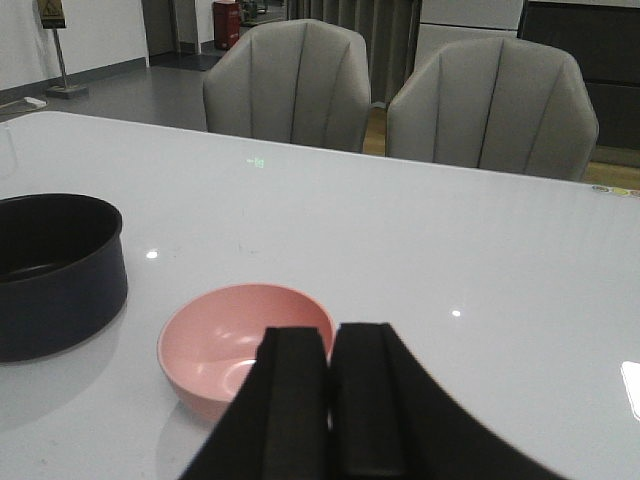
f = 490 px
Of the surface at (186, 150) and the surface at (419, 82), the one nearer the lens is the surface at (186, 150).
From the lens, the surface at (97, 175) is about 0.784 m away.
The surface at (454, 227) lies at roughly 0.661 m from the camera.
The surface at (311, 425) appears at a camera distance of 0.077 m.
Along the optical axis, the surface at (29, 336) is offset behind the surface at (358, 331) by 0.311 m.
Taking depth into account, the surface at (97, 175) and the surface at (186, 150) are 0.164 m apart.
